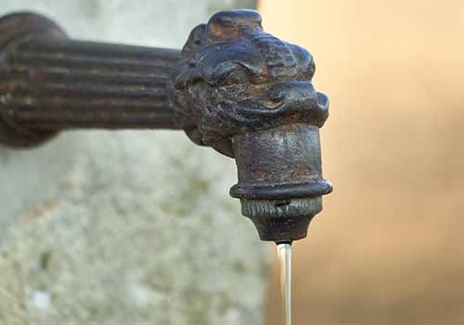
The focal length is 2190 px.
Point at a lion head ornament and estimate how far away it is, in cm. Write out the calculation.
Location: (242, 83)
Opposite edges: (172, 79), (326, 96)
Apparent size = sqrt((326 - 172)^2 + (96 - 79)^2) = 155 px
Real size ≈ 7.0 cm
Depth = focal length * real size / apparent size = 2190 * 7.0 / 155 = 98.9 cm
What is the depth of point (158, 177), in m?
1.292
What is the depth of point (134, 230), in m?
1.279
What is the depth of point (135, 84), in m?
1.086
